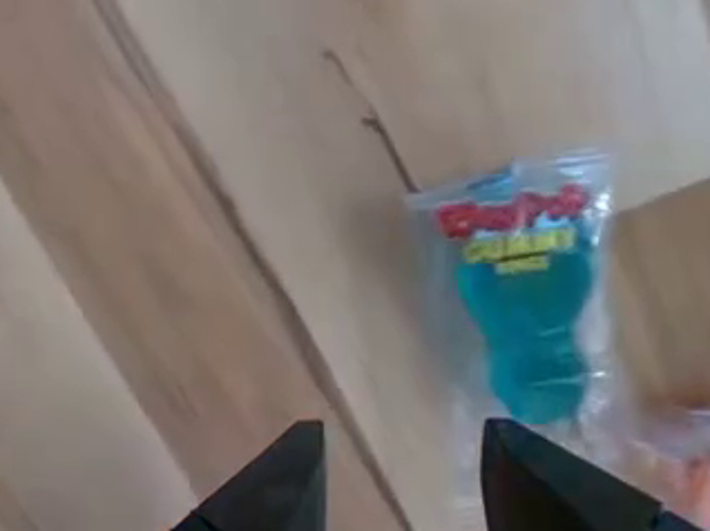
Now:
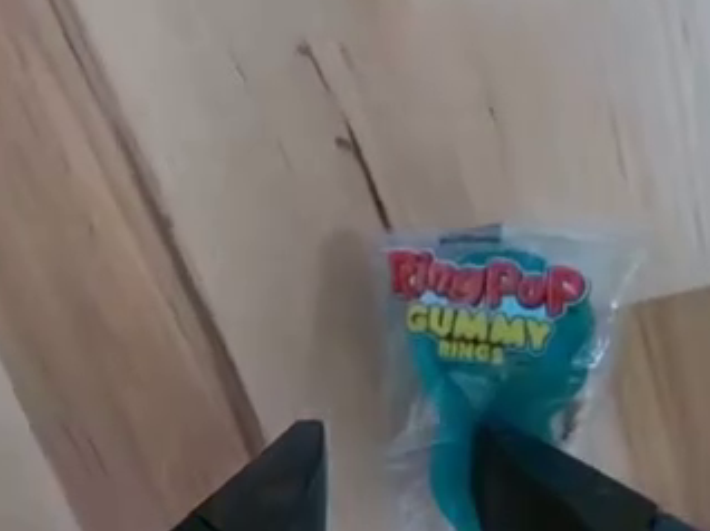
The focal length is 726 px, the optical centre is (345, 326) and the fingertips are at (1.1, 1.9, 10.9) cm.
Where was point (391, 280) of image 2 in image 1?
[443, 227]
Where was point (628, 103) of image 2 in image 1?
[588, 67]
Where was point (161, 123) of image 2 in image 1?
[214, 120]
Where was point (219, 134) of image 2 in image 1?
[265, 126]
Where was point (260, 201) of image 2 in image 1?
[303, 175]
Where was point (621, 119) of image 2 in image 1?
[584, 79]
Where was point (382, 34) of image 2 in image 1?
[390, 35]
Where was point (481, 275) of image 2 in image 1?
[514, 206]
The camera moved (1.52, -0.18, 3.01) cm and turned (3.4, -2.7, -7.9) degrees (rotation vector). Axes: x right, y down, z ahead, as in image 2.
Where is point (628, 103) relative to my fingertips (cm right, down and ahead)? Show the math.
In image 1: (588, 67)
Lens distortion: small
Without the rotation = (588, 67) rotated by (-3.4, 2.7, 7.9) degrees = (652, 148)
Disparity in y = 148 - 103 = 45 px
Pixels from centre = 148 - 326 = -178 px
Depth = (focal length * move down - pixels from centre * move ahead) / disparity = (726 * (-0.18) - (-178) * 3.01) / 45 = (-130.68 - (-535.78)) / 45 = 405.1 / 45 = 9.0 cm
Right of the camera = (x - centre x) * depth / focal length = (628 - 345) * 9.0 / 726 = 3.5 cm
Down from the camera = (y - centre y) * depth / focal length = (103 - 326) * 9.0 / 726 = -2.8 cm
Offset = (right, down, depth) - fingertips = (3.5, -2.8, 9.0) - (1.1, 1.9, 10.9) = (2.4, -4.7, -1.9) cm
Between the fingers? no
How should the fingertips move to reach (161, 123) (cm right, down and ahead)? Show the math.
In image 1: (214, 120)
Lens distortion: small
Without the rotation = (214, 120) rotated by (-3.4, 2.7, 7.9) degrees = (277, 154)
Disparity in x = 277 - 161 = 116 px
Pixels from centre = 277 - 345 = -68 px
Depth = (focal length * move right - pixels from centre * move ahead) / disparity = (726 * 1.52 - (-68) * 3.01) / 116 = (1103.52 - (-204.68)) / 116 = 1308.2 / 116 = 11.3 cm
Right of the camera = (x - centre x) * depth / focal length = (161 - 345) * 11.3 / 726 = -2.9 cm
Down from the camera = (y - centre y) * depth / focal length = (123 - 326) * 11.3 / 726 = -3.2 cm
Offset = (right, down, depth) - fingertips = (-2.9, -3.2, 11.3) - (1.1, 1.9, 10.9) = (-4.0, -5.1, 0.4) cm
Between the fingers? no
